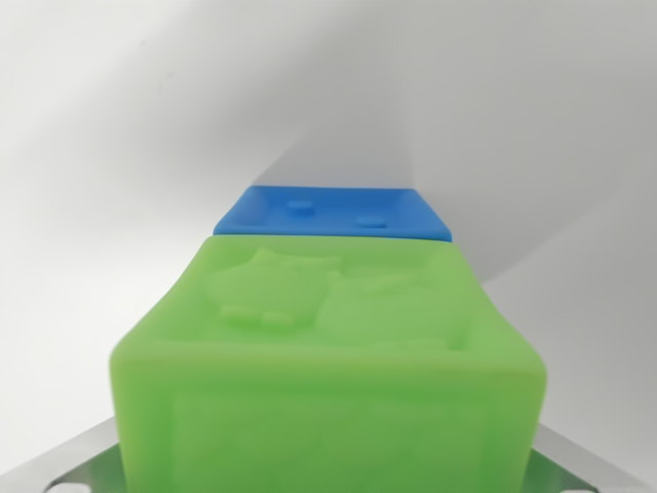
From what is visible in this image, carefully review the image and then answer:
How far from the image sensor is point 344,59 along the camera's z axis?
15.2 cm

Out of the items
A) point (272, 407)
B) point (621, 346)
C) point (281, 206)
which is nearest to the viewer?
point (272, 407)

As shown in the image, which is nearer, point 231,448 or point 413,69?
point 231,448

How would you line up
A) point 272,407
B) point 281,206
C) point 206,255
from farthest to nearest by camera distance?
point 281,206 → point 206,255 → point 272,407

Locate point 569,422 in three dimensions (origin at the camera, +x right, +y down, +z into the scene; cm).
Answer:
(8.5, 6.3, 19.0)

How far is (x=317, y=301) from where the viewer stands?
87mm

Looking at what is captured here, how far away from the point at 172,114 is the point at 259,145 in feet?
0.09

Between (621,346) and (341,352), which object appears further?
(621,346)

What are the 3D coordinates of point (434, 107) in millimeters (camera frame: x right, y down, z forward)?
(30, -42, 157)

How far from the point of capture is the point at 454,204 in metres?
0.17

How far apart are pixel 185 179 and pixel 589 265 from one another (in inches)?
5.26

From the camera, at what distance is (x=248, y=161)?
16.2cm

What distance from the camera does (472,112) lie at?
157mm

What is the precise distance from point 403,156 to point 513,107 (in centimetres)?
3.5

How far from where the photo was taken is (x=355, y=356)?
73mm

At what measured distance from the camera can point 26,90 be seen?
0.510ft

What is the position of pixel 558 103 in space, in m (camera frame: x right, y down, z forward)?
(0.066, -0.043, 0.156)

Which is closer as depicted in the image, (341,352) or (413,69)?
(341,352)

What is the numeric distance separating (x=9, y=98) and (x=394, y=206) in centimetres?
11.9

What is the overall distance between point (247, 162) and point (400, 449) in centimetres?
10.9

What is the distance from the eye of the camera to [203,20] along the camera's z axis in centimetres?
14.9

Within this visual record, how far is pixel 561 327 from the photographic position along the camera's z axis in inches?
7.03

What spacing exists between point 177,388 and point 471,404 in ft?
0.14
